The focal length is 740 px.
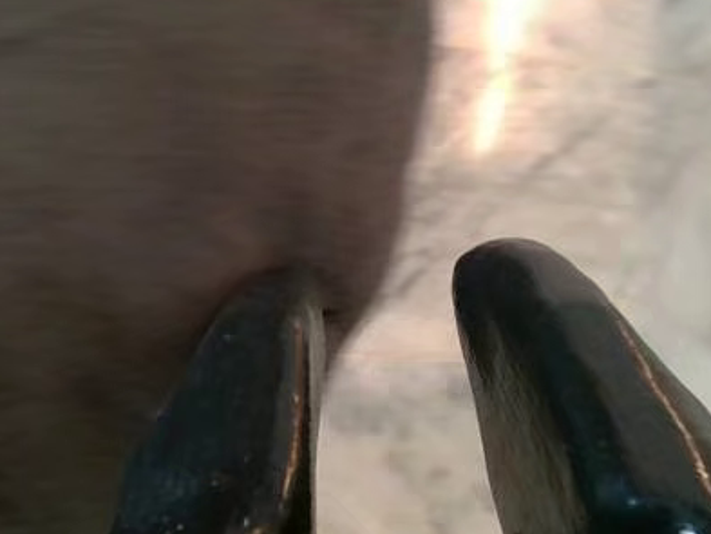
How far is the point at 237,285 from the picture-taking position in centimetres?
9.2

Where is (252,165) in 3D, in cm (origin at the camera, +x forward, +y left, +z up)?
(9.7, 1.4, 1.3)

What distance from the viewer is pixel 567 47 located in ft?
2.73

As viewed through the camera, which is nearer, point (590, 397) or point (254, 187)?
point (590, 397)

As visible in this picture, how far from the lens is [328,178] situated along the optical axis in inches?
4.05

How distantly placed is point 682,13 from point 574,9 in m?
0.13

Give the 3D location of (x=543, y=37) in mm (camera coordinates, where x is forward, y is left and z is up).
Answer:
(823, -200, 248)

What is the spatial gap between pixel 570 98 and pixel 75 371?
2.674 ft

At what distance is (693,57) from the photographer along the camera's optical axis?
0.88m

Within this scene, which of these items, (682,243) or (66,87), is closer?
(66,87)

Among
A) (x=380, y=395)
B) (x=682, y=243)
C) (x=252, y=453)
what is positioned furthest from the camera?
(x=682, y=243)

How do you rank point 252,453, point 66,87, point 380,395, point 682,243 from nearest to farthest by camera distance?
point 252,453 → point 66,87 → point 380,395 → point 682,243

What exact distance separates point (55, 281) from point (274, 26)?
44 mm

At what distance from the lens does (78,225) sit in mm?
85

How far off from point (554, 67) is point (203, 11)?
0.79 meters

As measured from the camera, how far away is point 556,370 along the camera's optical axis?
0.229 ft

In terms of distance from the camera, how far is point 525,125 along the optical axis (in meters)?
0.81

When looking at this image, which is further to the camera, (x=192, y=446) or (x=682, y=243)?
(x=682, y=243)

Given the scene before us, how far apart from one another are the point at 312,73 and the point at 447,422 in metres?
0.65

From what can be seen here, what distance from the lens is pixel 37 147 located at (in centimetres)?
8.3

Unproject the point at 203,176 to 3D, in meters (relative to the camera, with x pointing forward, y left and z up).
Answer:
(0.093, 0.020, 0.012)

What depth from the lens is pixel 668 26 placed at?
0.87m
